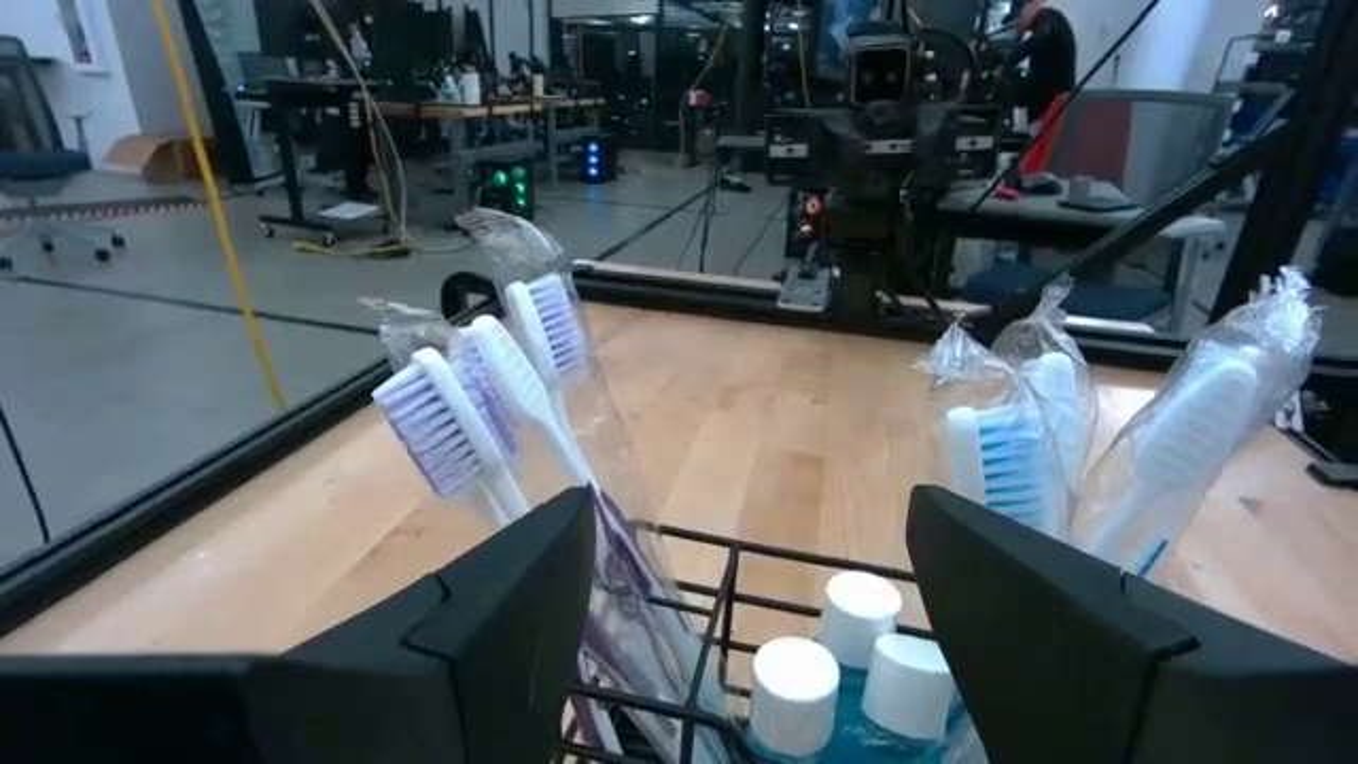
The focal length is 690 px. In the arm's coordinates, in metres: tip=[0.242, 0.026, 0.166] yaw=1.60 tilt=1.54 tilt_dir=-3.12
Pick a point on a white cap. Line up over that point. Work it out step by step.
White cap: at (794, 665)
Where the gripper would land: below the picture
Gap right in the picture: about 0.022 m
Gap up in the picture: about 0.045 m
Picture right, in the arm's axes = (cos(yaw), sin(yaw)) = (cos(1.60), sin(1.60)) = (-0.029, 1.000)
Picture up, in the arm's axes = (-sin(yaw), cos(yaw)) = (-1.000, -0.029)
Move = gap right * picture right + gap up * picture up = 0.022 * (-0.029, 1.000) + 0.045 * (-1.000, -0.029) = (-0.046, 0.021) m
New position = tip + move = (0.242, 0.026) + (-0.046, 0.021) = (0.196, 0.047) m
Length of the move = sqrt((-0.046)^2 + 0.021^2) = 0.051 m
Already lined up (within 0.02 m)? 0.051 >= 0.02, so no
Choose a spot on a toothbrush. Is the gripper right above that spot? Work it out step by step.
Toothbrush: at (1002, 474)
Where the gripper would land: below the picture
Gap right in the picture: about 0.064 m
Gap up in the picture: about 0.045 m
Picture right, in the arm's axes = (cos(yaw), sin(yaw)) = (cos(1.60), sin(1.60)) = (-0.029, 1.000)
Picture up, in the arm's axes = (-sin(yaw), cos(yaw)) = (-1.000, -0.029)
Move = gap right * picture right + gap up * picture up = 0.064 * (-0.029, 1.000) + 0.045 * (-1.000, -0.029) = (-0.047, 0.063) m
New position = tip + move = (0.242, 0.026) + (-0.047, 0.063) = (0.195, 0.089) m
Length of the move = sqrt((-0.047)^2 + 0.063^2) = 0.079 m
Lined up (within 0.02 m)? 0.079 >= 0.02, so no
